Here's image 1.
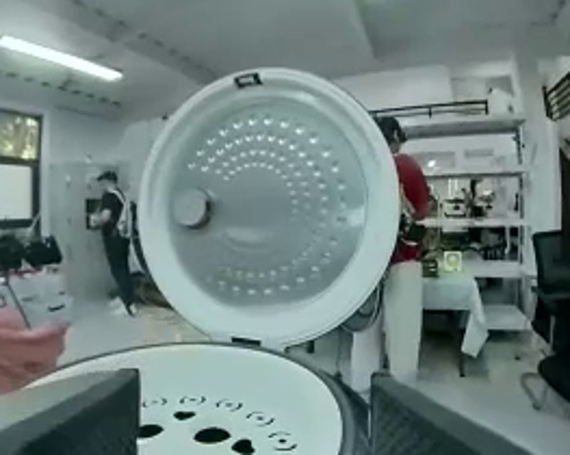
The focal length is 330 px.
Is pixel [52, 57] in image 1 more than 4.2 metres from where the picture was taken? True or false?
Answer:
False.
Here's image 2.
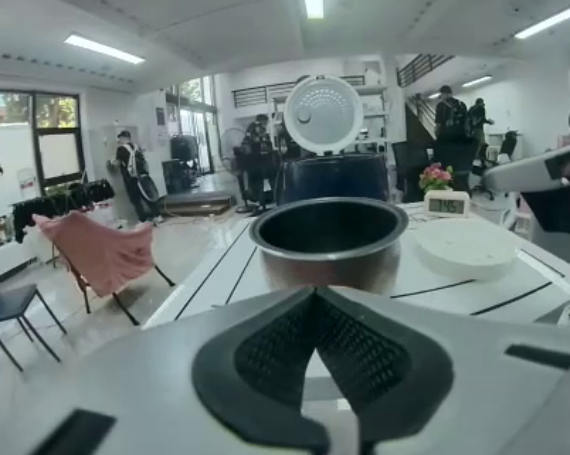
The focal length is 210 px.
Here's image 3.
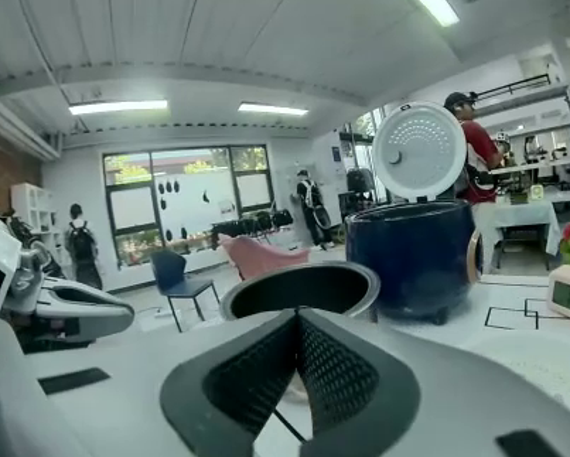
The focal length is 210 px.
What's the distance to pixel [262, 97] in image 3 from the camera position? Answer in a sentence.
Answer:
The camera sees pixel [262, 97] in image 3 at a depth of 3.04 metres.
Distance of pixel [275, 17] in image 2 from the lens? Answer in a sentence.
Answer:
From the lens, pixel [275, 17] in image 2 is about 2.04 metres away.
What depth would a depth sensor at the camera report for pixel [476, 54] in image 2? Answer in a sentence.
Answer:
The distance from the camera to pixel [476, 54] in image 2 comes out to 2.32 metres.
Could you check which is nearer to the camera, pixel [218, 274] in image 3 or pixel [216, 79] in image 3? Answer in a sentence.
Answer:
Weighing pixel [218, 274] in image 3 against pixel [216, 79] in image 3 for camera distance, the nearer is pixel [216, 79] in image 3.
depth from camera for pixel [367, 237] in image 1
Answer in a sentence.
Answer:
The range from the camera to pixel [367, 237] in image 1 is 0.28 metres.
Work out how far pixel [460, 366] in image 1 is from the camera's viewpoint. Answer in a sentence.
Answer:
Seen from the camera, pixel [460, 366] in image 1 lies at a depth of 2.12 metres.
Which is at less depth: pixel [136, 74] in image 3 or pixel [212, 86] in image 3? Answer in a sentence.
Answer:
Checking pixel [136, 74] in image 3 against pixel [212, 86] in image 3, the one with less depth is pixel [136, 74] in image 3.
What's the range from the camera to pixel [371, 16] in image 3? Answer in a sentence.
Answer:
The z-distance from the camera to pixel [371, 16] in image 3 is 1.50 metres.
